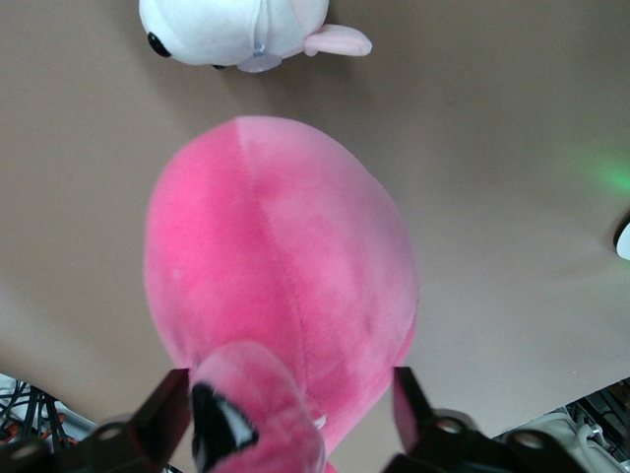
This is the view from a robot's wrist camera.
finger-to-small pale pink-and-white puppy plush located at (250, 34) gap: 17.5 centimeters
end effector approach offset of the pink toy located at (281, 276): 1.5 centimeters
in-plane offset from the tool axis to the pink toy located at (281, 276): left 0.6 centimeters, up 4.1 centimeters
